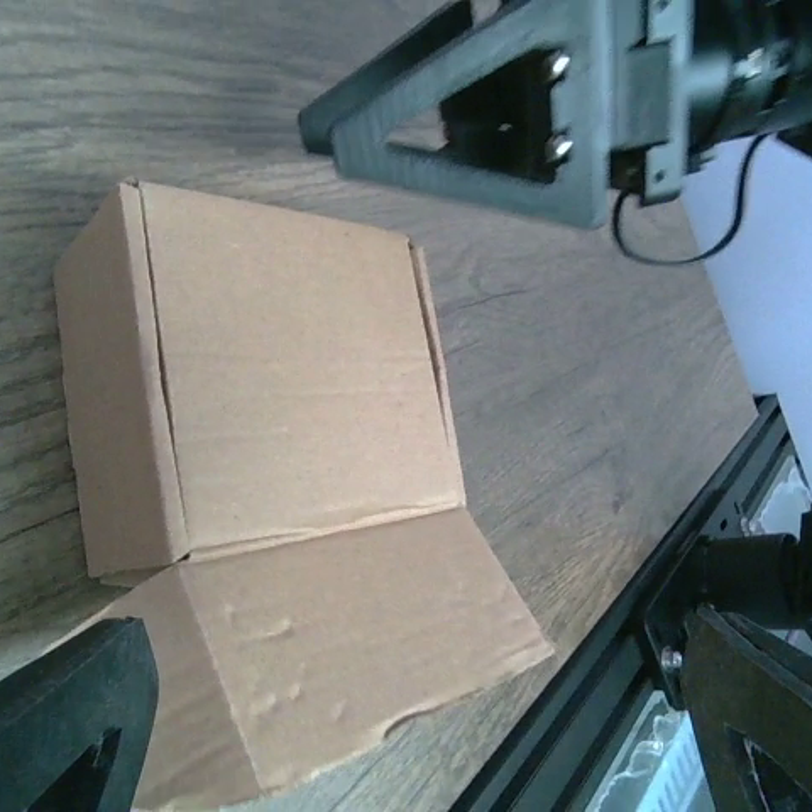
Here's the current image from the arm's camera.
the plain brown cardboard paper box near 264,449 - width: 12.2 centimeters
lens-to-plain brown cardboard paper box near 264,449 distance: 18.2 centimeters
